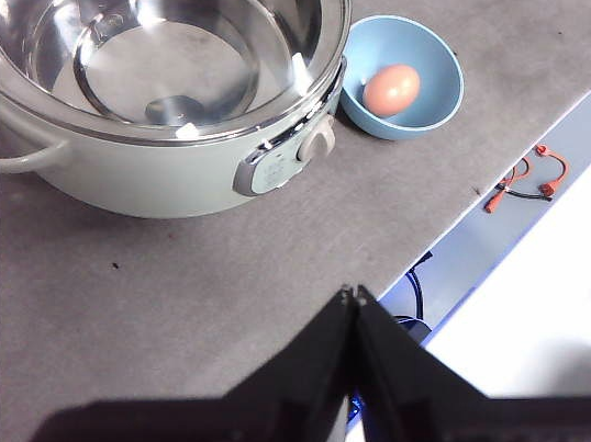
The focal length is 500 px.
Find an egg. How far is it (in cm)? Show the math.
Pixel: (392, 90)
Opposite edges: (381, 69), (401, 111)
Size in the image = √((401 - 381)² + (111 - 69)²) = 47 px
True size ≈ 4.3 cm
Distance from the camera = focal length × true size / size in the image = 500 × 4.3 / 47 = 45.7 cm
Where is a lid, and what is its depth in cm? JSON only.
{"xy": [111, 53], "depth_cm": 39.7}
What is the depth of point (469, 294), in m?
0.438
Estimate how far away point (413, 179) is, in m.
0.461
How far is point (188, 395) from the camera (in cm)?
34.8
